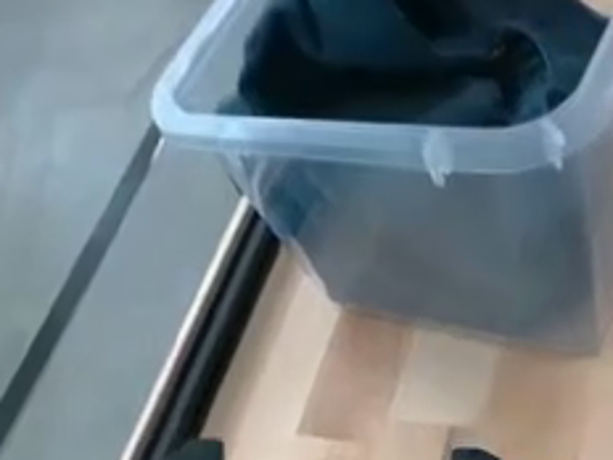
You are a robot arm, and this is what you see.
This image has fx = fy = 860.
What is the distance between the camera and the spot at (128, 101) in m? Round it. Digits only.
2.3

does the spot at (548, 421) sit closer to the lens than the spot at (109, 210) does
yes

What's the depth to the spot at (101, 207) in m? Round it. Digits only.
2.1

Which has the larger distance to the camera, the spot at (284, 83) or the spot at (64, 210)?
spot at (64, 210)

